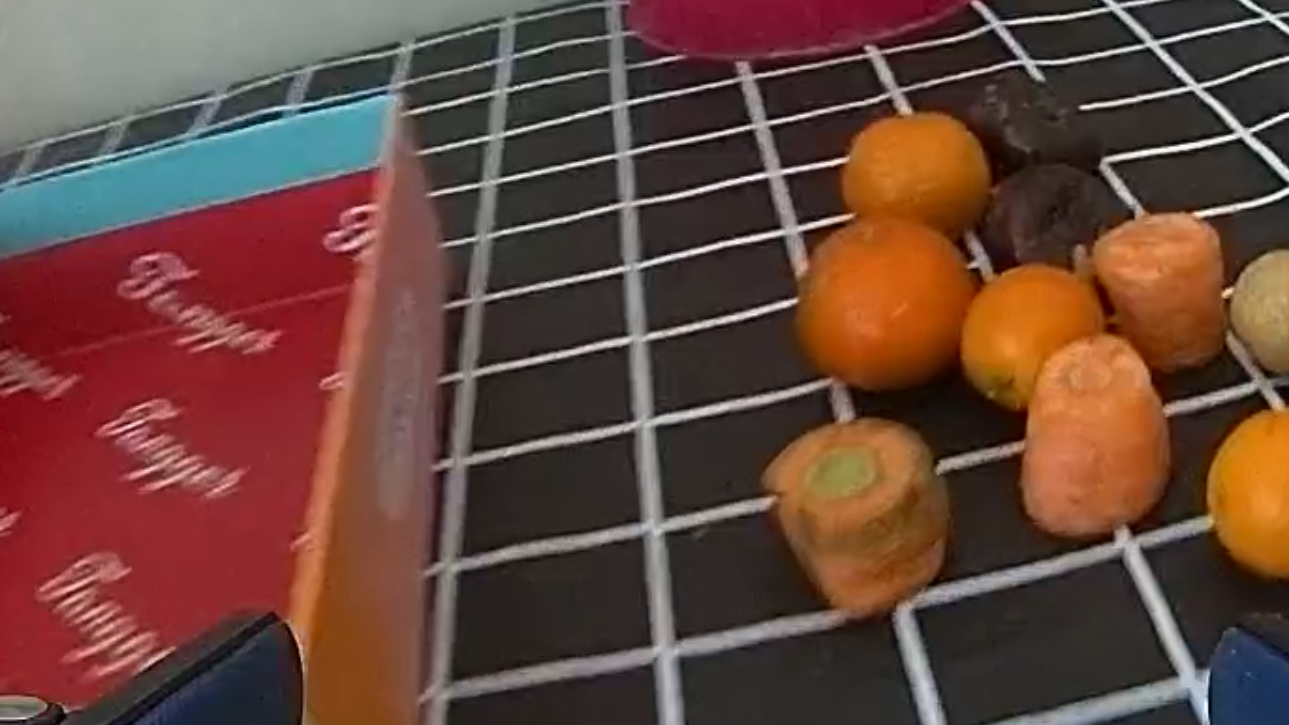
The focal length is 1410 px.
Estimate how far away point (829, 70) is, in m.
0.484
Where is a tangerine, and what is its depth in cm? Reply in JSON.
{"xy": [1024, 316], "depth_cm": 29.0}
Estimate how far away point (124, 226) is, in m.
0.385
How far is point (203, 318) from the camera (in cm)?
39.9
